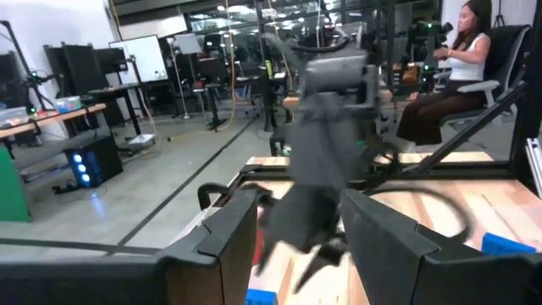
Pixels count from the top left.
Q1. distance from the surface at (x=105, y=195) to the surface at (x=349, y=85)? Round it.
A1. 3.5 m.

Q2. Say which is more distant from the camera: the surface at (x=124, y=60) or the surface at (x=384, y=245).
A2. The surface at (x=124, y=60).

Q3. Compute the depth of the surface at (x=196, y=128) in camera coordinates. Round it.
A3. 5.3 m.

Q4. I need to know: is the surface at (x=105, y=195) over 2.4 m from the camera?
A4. Yes.

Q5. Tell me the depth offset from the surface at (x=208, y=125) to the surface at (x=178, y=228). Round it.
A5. -2.9 m.

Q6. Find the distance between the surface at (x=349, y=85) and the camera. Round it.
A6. 0.3 m.

